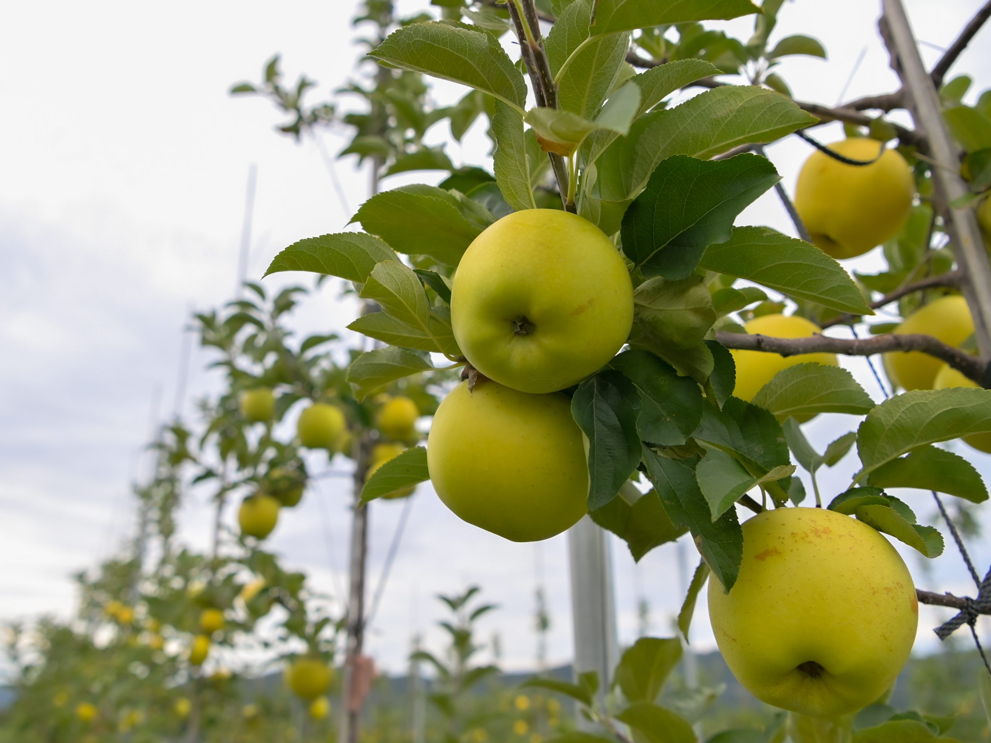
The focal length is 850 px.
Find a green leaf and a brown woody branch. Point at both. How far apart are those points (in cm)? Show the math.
Green leaf: pixel (715, 125), depth ≈ 34.2 cm
Brown woody branch: pixel (859, 348), depth ≈ 42.1 cm
Offset in the image plane ≈ 13.4 cm
Depth offset = 42.1 − 34.2 = 7.9 cm
Total distance = √(offset in the image plane² + depth offset²) = √(13.4² + 7.9²) = 15.6 cm
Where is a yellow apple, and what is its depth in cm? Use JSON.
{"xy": [814, 613], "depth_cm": 32.8}
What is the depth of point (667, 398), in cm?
34.7
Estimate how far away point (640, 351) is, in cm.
36.7
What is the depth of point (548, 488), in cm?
36.1
